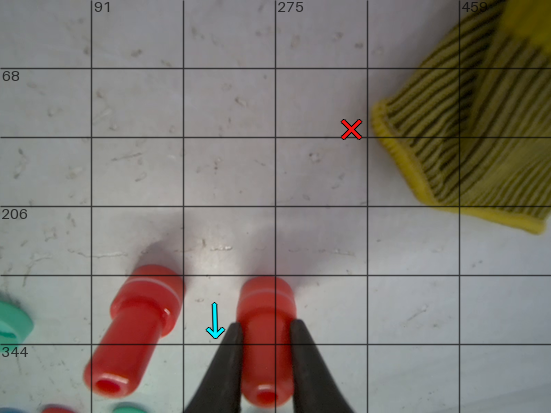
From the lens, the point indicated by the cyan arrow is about 12.2 centimetres away.
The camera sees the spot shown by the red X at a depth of 7.9 centimetres.
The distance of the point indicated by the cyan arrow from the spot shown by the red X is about 11.3 centimetres.
